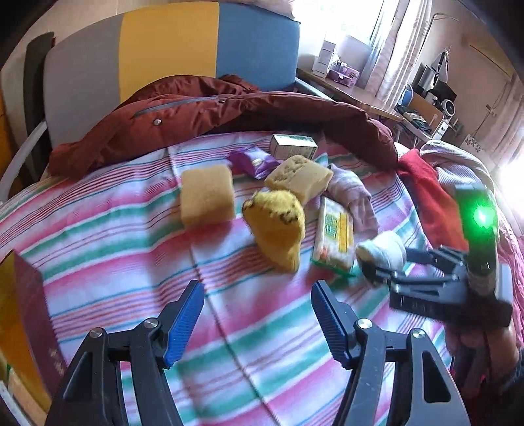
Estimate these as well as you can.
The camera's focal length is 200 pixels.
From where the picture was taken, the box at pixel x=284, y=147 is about 11.2 inches away.
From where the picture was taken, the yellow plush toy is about 6.3 inches away.
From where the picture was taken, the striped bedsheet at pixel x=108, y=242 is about 6.9 inches away.
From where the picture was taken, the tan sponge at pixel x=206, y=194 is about 7.5 inches away.
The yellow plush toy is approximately 1.9 inches in width.
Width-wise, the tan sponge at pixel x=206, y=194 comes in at 2.1 inches.
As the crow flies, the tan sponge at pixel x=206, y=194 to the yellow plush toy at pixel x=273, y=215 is 2.9 inches.
